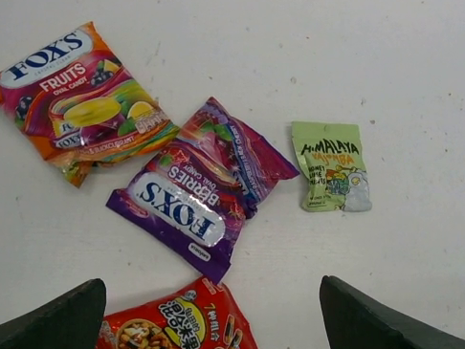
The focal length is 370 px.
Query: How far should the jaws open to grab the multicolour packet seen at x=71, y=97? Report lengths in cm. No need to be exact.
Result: 11
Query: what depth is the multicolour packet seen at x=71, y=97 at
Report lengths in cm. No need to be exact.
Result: 34
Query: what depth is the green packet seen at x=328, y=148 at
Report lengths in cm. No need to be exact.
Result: 42
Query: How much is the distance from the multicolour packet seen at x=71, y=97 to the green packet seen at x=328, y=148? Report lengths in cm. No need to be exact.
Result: 27
